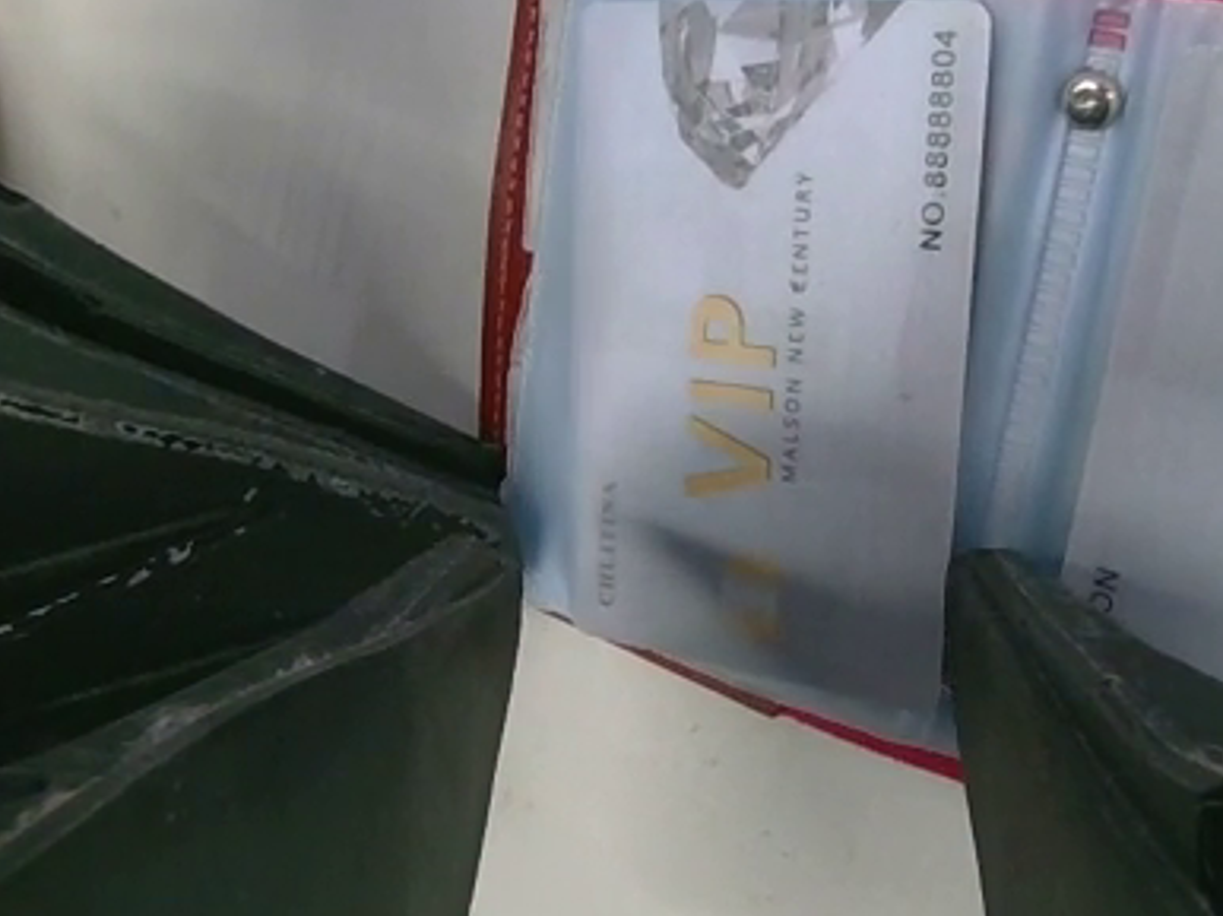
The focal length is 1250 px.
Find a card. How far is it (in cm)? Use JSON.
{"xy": [777, 150], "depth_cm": 15.2}
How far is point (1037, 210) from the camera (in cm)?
14.2
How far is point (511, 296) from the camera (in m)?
0.179
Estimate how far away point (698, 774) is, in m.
0.183
